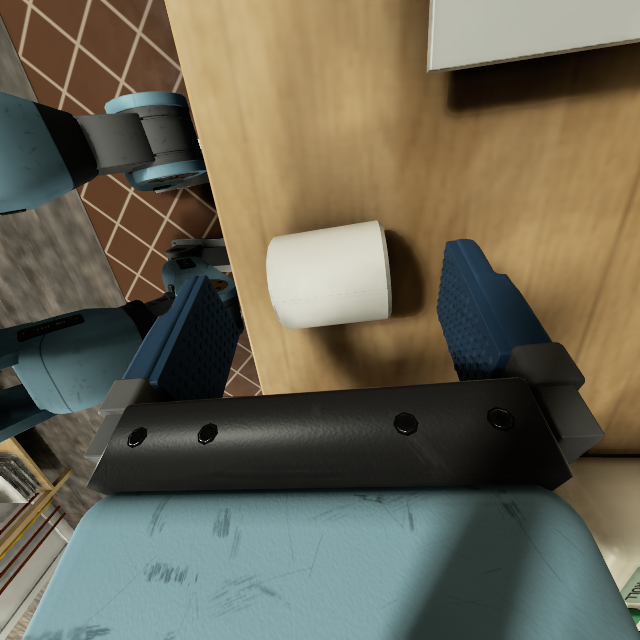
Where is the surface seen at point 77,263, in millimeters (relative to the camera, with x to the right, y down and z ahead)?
(-977, -228, 1201)

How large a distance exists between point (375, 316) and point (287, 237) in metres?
0.060

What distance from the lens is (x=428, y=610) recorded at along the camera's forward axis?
1.63 inches

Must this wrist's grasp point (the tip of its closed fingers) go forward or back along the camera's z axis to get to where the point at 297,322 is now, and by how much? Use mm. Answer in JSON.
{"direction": "forward", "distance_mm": 23}

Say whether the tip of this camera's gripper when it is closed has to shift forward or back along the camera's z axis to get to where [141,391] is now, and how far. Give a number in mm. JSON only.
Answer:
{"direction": "back", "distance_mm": 44}

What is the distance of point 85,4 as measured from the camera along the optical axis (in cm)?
82.5

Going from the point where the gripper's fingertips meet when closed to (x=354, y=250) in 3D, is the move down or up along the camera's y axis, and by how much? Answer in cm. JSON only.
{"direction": "up", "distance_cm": 2.0}

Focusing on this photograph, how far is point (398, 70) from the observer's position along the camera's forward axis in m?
0.141

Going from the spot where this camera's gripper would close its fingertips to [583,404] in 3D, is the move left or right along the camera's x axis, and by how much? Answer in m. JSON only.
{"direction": "right", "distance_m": 0.053}

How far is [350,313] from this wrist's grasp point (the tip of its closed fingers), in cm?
2.2

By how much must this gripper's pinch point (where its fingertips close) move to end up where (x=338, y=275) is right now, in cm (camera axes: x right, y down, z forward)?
(0.5, -0.9, 0.7)

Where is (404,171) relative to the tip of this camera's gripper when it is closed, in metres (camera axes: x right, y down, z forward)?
(0.042, -0.068, 0.029)

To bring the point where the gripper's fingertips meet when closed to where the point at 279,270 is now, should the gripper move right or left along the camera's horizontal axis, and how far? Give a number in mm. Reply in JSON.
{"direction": "left", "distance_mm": 22}

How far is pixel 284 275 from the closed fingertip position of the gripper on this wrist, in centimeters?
2.4

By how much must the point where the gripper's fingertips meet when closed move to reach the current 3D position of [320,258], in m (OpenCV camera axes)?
(-0.003, -0.017, 0.008)

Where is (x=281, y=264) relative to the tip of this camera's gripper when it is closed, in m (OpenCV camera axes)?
(-0.021, -0.015, 0.011)

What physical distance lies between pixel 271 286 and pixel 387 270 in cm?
5.5

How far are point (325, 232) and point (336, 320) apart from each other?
0.146ft

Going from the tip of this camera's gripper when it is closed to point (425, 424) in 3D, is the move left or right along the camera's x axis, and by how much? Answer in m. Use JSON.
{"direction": "right", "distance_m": 0.018}

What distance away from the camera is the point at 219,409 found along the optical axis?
70mm
